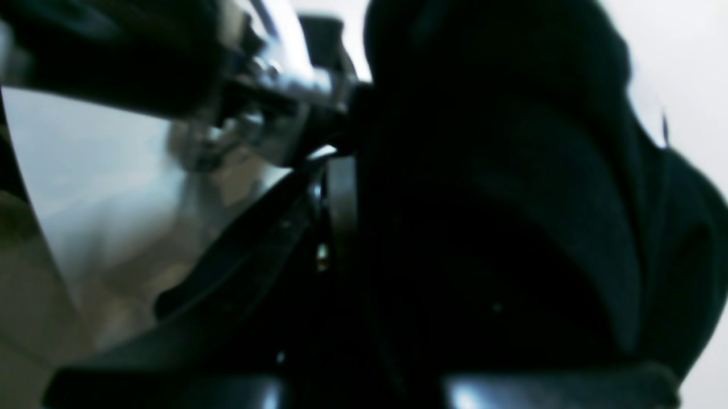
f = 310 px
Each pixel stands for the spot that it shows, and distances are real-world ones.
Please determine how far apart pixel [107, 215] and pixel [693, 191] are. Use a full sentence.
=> From pixel [107, 215] to pixel [693, 191] it is 0.383 metres.
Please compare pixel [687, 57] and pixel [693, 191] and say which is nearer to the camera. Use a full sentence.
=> Looking at pixel [687, 57] and pixel [693, 191], the camera sits closer to pixel [693, 191].
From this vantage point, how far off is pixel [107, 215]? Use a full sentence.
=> Seen from the camera, pixel [107, 215] lies at a depth of 0.201 metres.
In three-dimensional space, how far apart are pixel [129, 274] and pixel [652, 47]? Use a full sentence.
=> Measured point to point, pixel [129, 274] and pixel [652, 47] are 0.406 metres apart.
